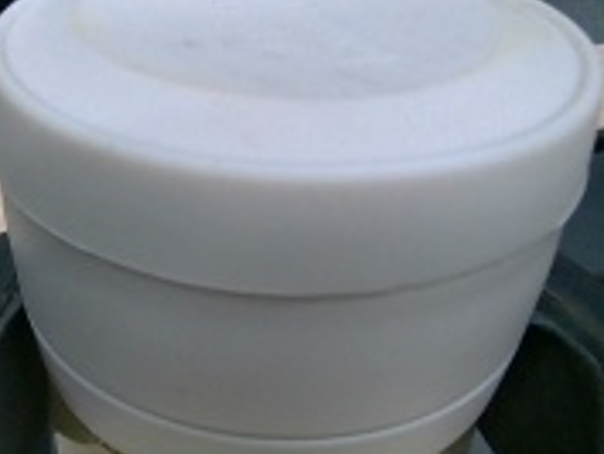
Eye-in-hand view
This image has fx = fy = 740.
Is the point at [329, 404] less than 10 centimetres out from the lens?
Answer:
yes
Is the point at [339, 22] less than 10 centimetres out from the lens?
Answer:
yes
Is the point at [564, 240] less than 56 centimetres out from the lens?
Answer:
yes
